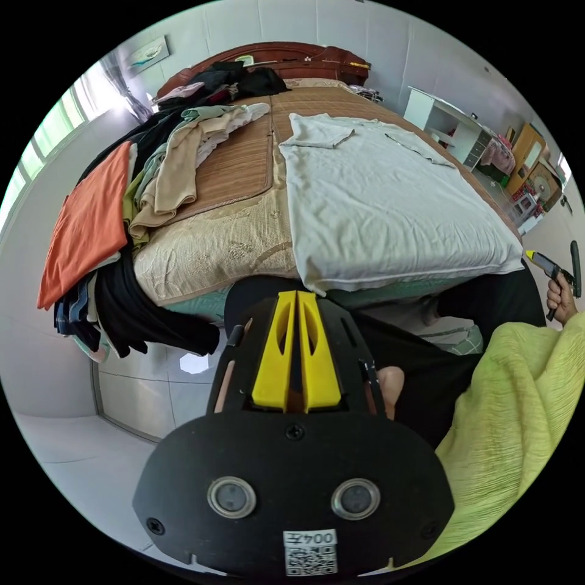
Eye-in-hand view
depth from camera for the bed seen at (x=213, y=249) 8.1 inches.
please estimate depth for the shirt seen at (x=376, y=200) 9.4 inches.
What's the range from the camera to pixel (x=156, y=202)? 9.5 inches.
